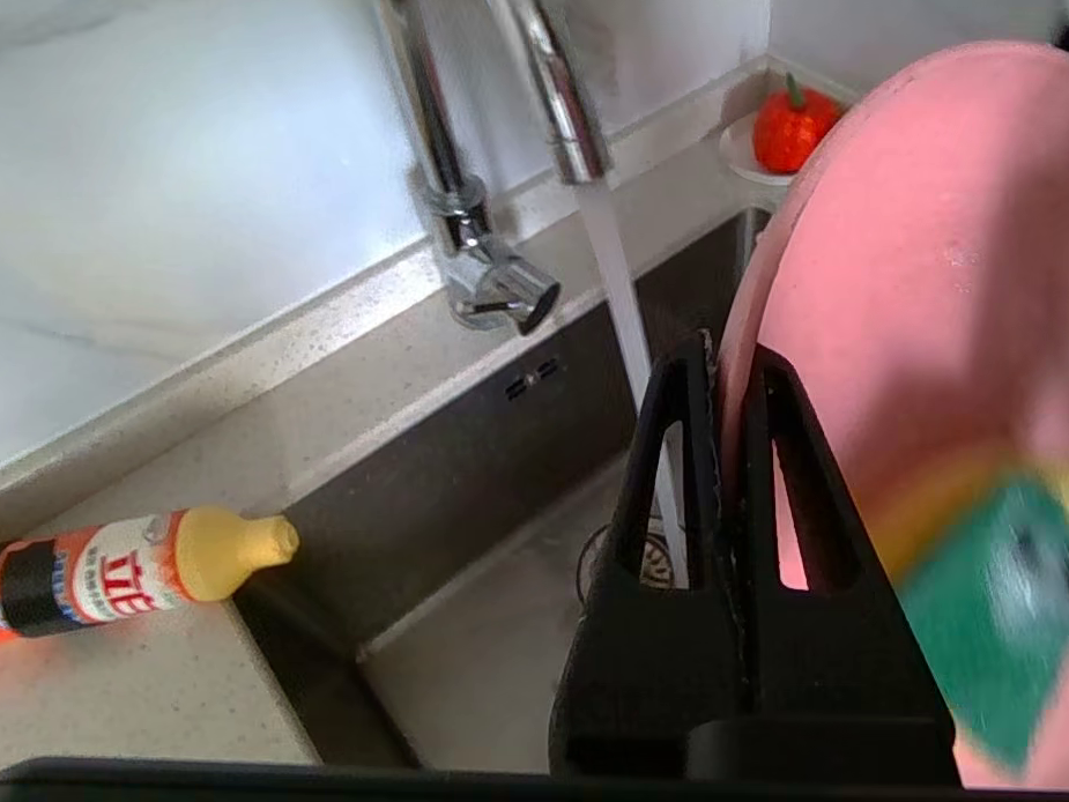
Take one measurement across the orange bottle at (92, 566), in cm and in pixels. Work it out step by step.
Real size ≈ 5.1 cm
Edges: (86, 527), (103, 623)
Apparent size = √((103 - 86)² + (623 - 527)²) = 97 px
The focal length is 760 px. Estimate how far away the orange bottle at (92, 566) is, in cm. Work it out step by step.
Depth = focal length × real size / apparent size = 760 × 5.1 / 97 = 40.0 cm
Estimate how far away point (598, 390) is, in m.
0.605
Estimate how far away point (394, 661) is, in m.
0.601
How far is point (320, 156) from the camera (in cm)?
43.8
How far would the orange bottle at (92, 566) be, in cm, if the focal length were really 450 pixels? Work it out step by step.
Depth = focal length × real size / apparent size = 450 × 5.1 / 97 = 23.7 cm
